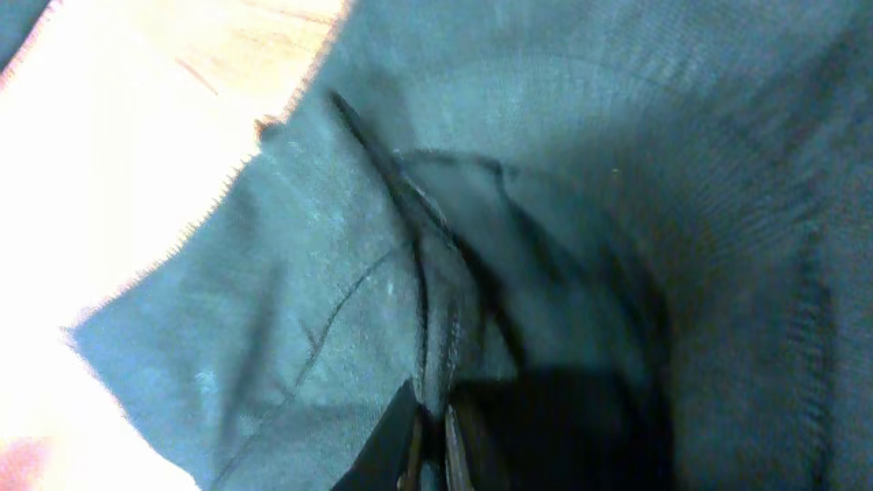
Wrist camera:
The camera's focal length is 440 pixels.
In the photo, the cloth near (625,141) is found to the right of the gripper.
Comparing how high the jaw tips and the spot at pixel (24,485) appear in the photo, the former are higher.
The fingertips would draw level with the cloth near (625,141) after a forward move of 65 millimetres.
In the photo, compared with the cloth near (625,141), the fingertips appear lower.
